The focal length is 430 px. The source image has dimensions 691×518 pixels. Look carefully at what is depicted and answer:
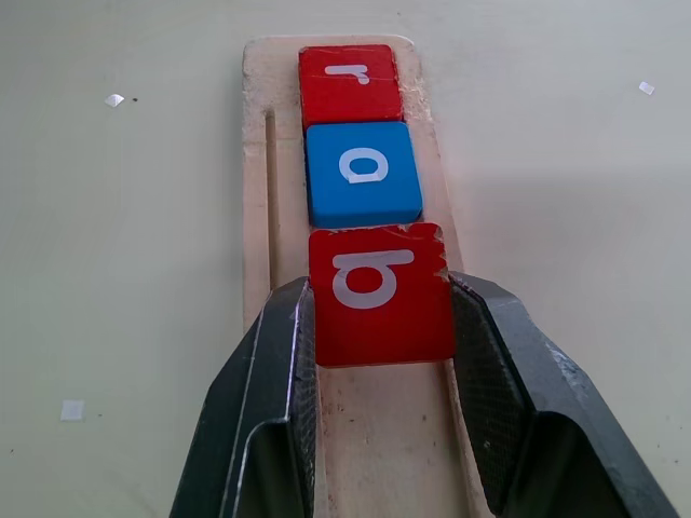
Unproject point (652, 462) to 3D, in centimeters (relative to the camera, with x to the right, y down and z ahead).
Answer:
(7.7, 5.0, 10.4)

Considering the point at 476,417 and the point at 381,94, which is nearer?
the point at 476,417

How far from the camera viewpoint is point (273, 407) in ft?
0.20

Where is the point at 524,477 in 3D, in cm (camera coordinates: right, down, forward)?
(2.7, 3.3, 6.3)

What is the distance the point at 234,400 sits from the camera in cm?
6.2

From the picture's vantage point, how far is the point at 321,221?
0.393ft

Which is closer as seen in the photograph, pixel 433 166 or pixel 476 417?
pixel 476 417

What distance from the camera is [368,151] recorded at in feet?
0.42

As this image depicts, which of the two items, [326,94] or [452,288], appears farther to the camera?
[326,94]

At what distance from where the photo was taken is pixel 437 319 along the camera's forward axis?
0.300ft

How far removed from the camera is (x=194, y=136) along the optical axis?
13.5cm

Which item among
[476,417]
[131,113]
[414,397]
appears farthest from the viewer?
[131,113]

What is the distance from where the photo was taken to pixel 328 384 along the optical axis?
0.10 metres

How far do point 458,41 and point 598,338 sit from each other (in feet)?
0.38

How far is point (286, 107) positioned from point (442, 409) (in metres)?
0.10

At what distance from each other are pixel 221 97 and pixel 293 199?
48 millimetres

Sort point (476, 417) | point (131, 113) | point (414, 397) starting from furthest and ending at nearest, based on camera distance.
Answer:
point (131, 113) → point (414, 397) → point (476, 417)

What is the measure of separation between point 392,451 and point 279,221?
0.218 feet

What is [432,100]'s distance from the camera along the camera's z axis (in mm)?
148

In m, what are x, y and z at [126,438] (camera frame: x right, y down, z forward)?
(-0.051, 0.043, 0.101)

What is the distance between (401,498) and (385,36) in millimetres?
148

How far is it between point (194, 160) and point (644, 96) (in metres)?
0.16

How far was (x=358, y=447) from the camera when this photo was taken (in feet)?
0.33
